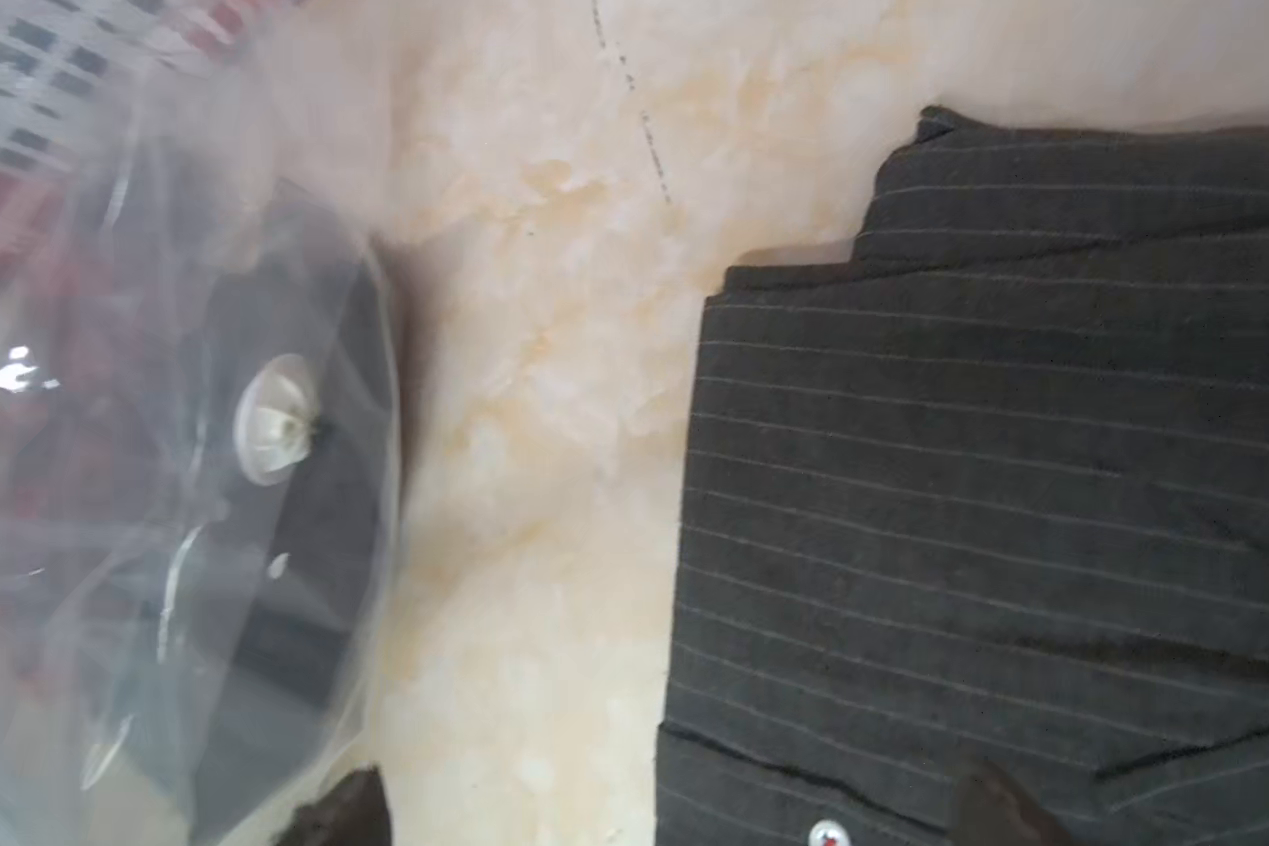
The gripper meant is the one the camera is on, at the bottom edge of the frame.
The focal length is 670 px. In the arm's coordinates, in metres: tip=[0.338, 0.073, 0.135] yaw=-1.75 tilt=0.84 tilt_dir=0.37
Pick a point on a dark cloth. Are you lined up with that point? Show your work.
Dark cloth: at (1152, 483)
Going straight down, the gripper lands at: (865, 715)
Offset right in the image ≈ 0.071 m
Offset up in the image ≈ 0.055 m
Image right, in the arm's axes = (cos(yaw), sin(yaw)) = (cos(-1.75), sin(-1.75)) = (-0.178, -0.984)
Image up, in the arm's axes = (-sin(yaw), cos(yaw)) = (0.984, -0.178)
Move = offset right × image right + offset up × image up = 0.071 × (-0.178, -0.984) + 0.055 × (0.984, -0.178) = (0.041, -0.080) m
Goal = tip + move = (0.338, 0.073) + (0.041, -0.080) = (0.379, -0.007) m
Distance to move = √(0.041² + (-0.080)²) = 0.090 m
Lined up (within 0.02 m)? 0.090 ≥ 0.02, so no
